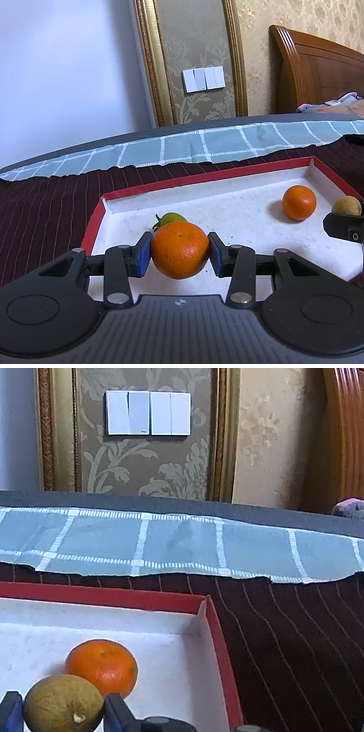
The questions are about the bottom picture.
Report the depth value at the brownish-yellow fruit at (64, 707). Give it in centimeters.
12.1
Report the depth value at point (52, 537). Give it in centimeters.
45.8
Report the depth value at point (116, 666). Give it in centimeters.
23.1
Report the depth value at point (58, 465). Give it in centimeters.
79.0
Report the depth value at point (60, 623). Give it in centimeters.
30.0
